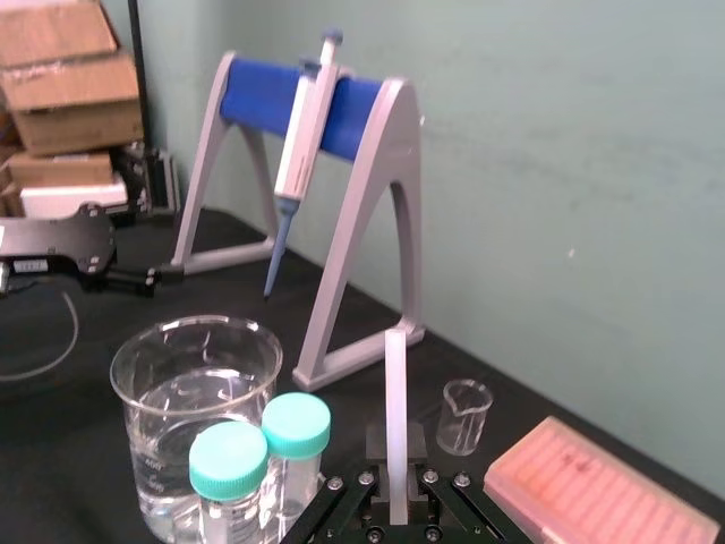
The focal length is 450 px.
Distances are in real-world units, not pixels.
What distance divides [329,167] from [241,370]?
762 millimetres

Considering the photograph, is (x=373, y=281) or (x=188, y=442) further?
(x=373, y=281)

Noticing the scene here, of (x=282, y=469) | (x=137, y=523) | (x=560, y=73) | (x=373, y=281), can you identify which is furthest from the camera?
(x=373, y=281)

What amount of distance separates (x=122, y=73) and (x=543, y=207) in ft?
5.078

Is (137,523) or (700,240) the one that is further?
(700,240)

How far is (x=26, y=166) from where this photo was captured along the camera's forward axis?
1482mm

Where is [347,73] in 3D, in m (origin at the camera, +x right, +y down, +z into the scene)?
(-0.018, -0.183, 0.395)

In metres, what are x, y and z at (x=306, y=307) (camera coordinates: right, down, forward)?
(-0.075, 0.035, 0.552)

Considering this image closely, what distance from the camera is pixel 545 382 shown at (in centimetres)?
74.4

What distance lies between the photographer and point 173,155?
162.5 centimetres

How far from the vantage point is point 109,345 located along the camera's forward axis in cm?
44.7

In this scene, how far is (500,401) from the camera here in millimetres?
434

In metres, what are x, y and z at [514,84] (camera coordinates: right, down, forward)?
(0.219, -0.289, 0.658)

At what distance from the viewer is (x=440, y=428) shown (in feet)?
1.239

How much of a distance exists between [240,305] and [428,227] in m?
0.424

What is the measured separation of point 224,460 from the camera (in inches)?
7.61

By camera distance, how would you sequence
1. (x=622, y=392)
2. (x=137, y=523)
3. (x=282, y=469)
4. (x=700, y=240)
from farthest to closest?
1. (x=622, y=392)
2. (x=700, y=240)
3. (x=137, y=523)
4. (x=282, y=469)

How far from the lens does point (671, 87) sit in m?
0.524

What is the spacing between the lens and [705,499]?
1.151ft

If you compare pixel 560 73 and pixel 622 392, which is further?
pixel 622 392

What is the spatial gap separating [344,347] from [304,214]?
0.674 m

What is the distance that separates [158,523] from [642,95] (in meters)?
0.660

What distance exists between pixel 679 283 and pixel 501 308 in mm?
269
